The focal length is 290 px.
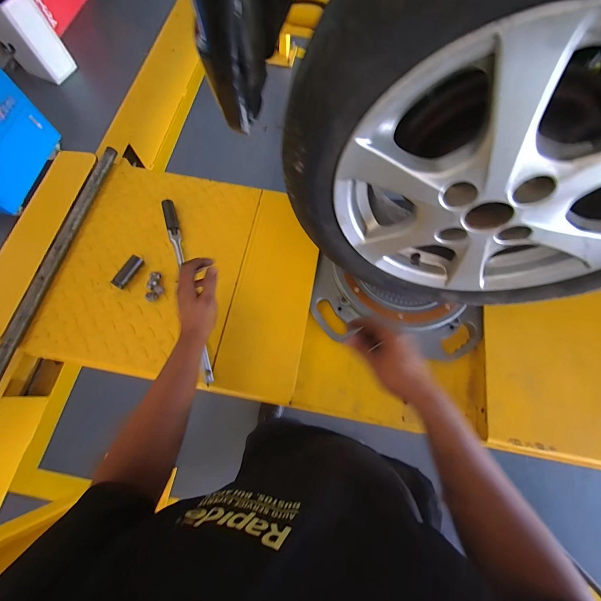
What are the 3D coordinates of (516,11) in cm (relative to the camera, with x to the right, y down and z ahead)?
(15.3, -20.5, 20.3)

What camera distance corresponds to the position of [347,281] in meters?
0.651

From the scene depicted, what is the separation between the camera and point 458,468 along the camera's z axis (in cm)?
34.2

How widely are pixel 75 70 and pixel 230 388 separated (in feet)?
8.219

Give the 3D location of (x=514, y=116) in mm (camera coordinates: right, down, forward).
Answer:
(195, -167, 260)

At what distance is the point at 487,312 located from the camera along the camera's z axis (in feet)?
2.040

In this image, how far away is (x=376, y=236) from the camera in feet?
1.530

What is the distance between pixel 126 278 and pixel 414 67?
0.621 m

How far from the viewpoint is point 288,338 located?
1.996ft

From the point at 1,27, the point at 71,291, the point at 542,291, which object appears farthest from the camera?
the point at 1,27

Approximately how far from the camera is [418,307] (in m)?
0.637

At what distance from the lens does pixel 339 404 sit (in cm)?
61.4

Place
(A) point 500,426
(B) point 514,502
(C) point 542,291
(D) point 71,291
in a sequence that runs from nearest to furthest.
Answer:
(B) point 514,502, (C) point 542,291, (A) point 500,426, (D) point 71,291

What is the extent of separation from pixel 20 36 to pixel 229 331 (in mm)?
2110

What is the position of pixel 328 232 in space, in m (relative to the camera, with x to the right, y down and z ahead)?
(0.045, -0.110, 0.465)

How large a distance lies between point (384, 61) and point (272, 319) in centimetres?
47.2

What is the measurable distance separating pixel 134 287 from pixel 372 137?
55.5cm

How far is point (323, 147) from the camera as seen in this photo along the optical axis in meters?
0.330

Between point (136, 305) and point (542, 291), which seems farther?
point (136, 305)

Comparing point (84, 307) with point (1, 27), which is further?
point (1, 27)

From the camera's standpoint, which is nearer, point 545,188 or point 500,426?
point 545,188

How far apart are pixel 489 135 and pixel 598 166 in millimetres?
109

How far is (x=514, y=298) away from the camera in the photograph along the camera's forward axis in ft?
1.609
